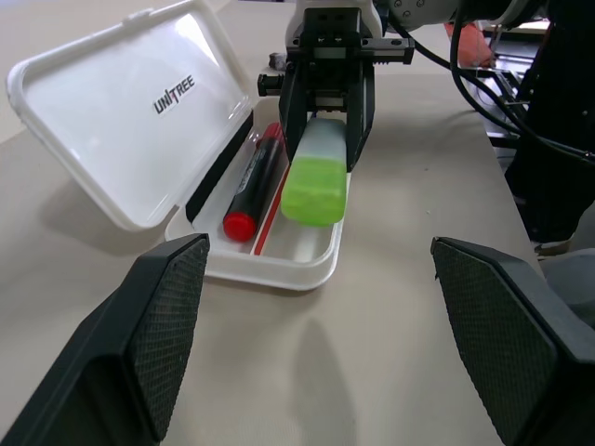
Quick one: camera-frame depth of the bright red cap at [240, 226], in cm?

approximately 20.3 cm

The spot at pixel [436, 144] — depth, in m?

approximately 0.296 m

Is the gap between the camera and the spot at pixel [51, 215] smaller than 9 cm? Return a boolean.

false

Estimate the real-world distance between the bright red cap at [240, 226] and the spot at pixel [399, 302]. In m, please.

approximately 0.092 m

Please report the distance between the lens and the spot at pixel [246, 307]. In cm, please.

approximately 17.2 cm

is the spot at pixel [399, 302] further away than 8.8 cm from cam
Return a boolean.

true

